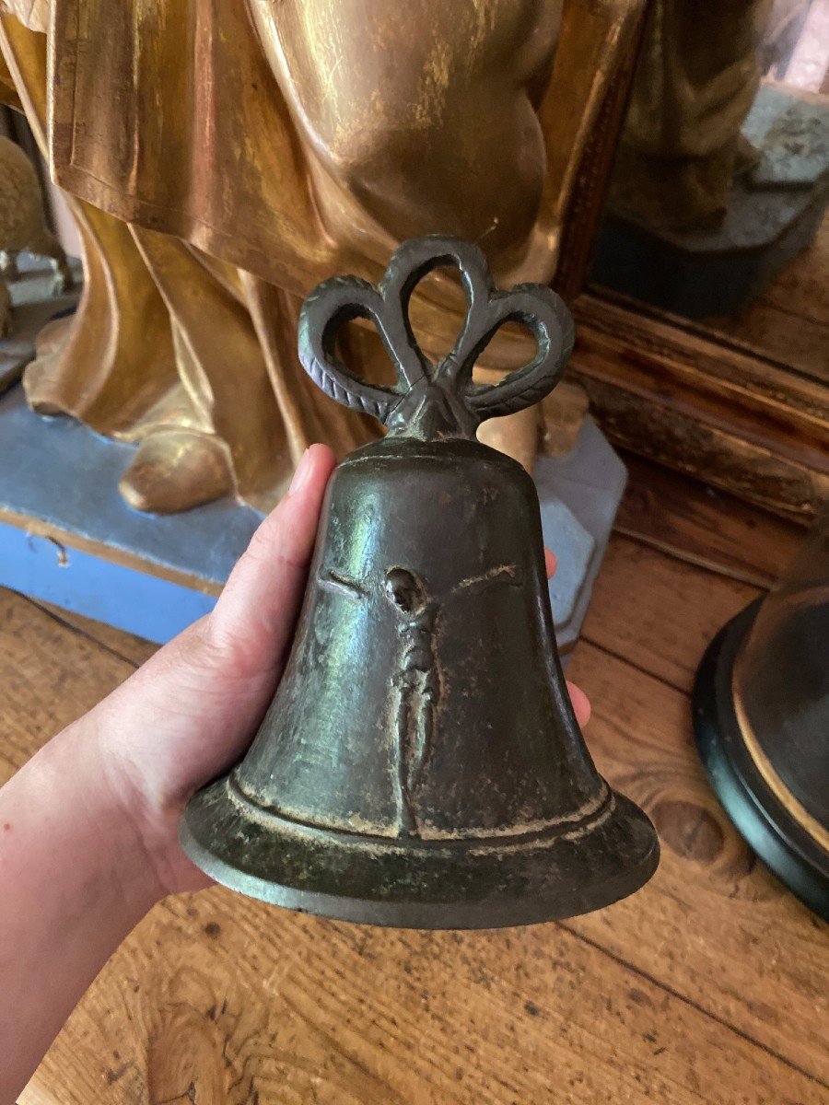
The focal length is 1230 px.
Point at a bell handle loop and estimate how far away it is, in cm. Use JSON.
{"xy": [407, 347], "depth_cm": 35.6}
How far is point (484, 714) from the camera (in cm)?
34.3
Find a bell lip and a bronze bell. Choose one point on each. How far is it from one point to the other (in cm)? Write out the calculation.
Bell lip: at (507, 905), depth ≈ 31.4 cm
Bronze bell: at (425, 657), depth ≈ 33.8 cm
Gap in the image plane ≈ 6.5 cm
Depth gap = 33.8 − 31.4 = 2.4 cm
Distance = √(gap in the image plane² + depth gap²) = √(6.5² + 2.4²) = 6.9 cm
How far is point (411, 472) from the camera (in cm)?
34.2
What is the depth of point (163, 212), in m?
0.448
